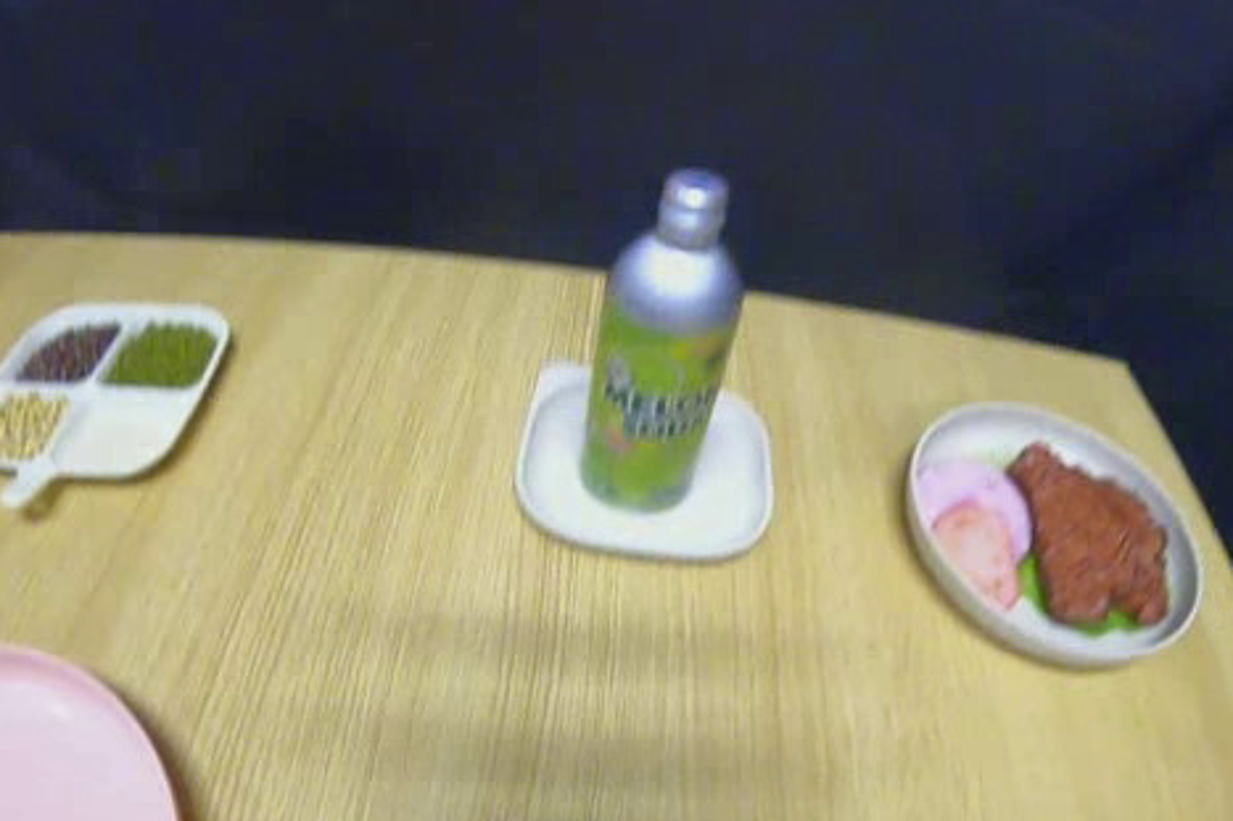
Prompt: I need the width of the green soda bottle seen at (677, 275). Report lengths in cm. A rough figure will do. Tell me briefly.
Response: About 5 centimetres across.

Prompt: Let me know the depth of the green soda bottle seen at (677, 275). Report lengths in cm. A rough figure will do. Answer in a sentence.
Response: That's 33 centimetres.

